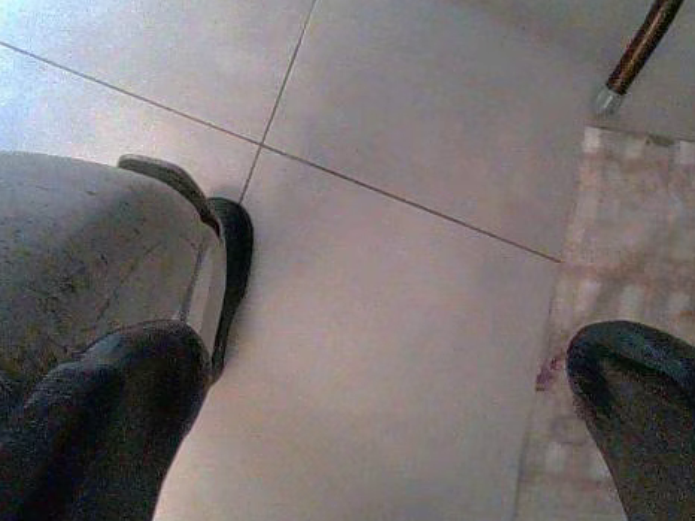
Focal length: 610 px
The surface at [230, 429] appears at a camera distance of 60.2 centimeters.
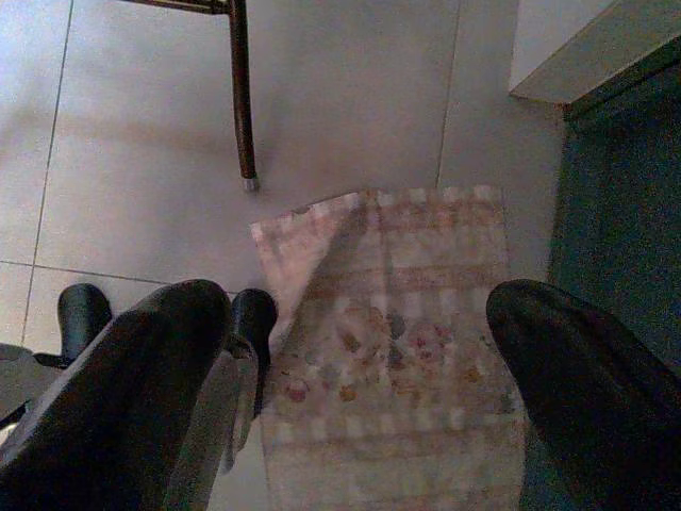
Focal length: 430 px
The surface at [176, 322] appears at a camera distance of 7.8 centimeters.
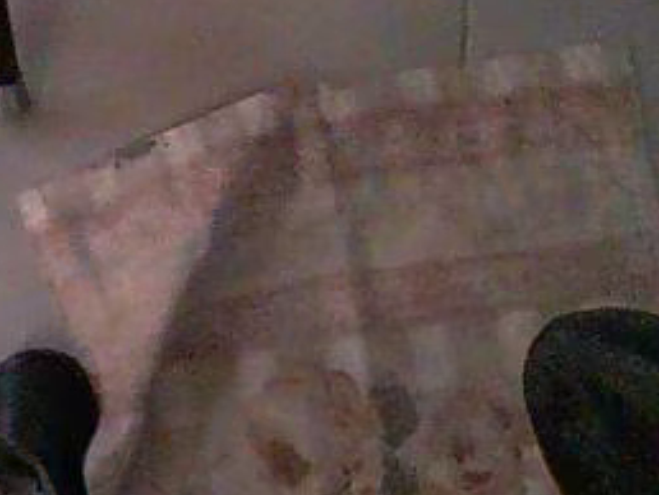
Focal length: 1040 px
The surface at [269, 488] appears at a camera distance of 63.0 centimeters.
